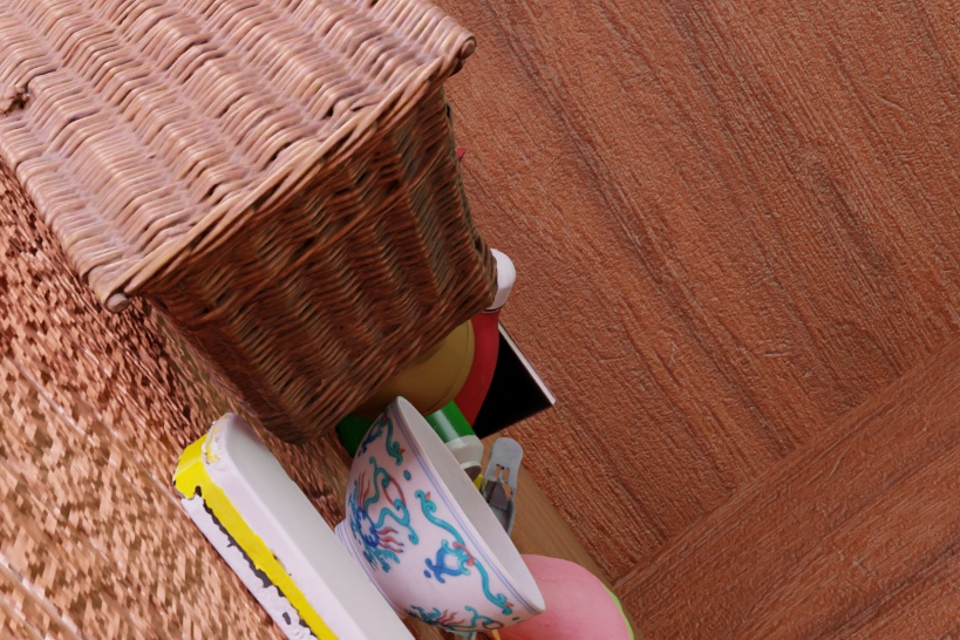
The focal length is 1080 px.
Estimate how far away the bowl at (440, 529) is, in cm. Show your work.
Edges: (376, 419), (529, 619)
Actual span ≈ 14.5 cm
Span in pixels = sqrt((529 - 376)^2 + (619 - 419)^2) = 252 px
Distance from the camera = focal length * actual span / span in pixels = 1080 * 14.5 / 252 = 62.1 cm
